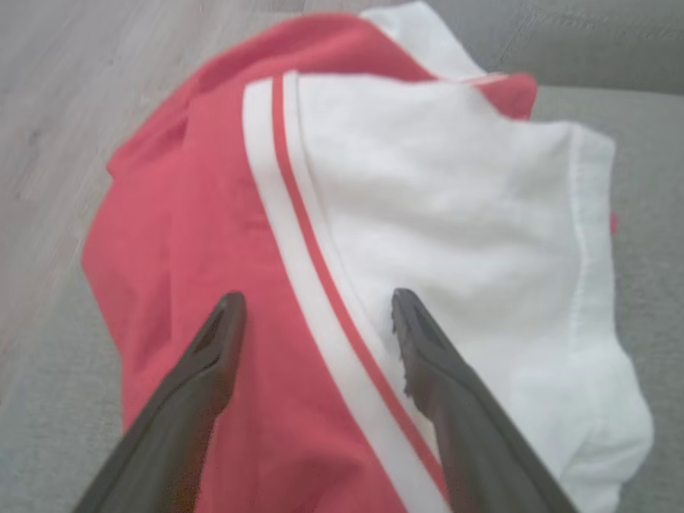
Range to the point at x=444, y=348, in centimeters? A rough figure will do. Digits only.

8

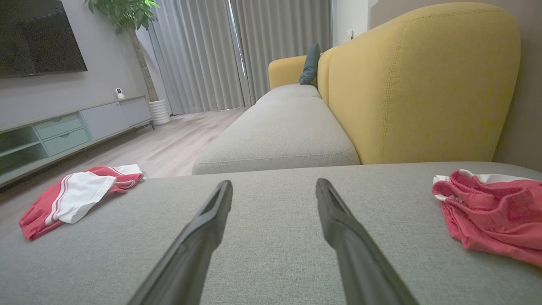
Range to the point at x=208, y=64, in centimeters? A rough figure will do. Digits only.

361

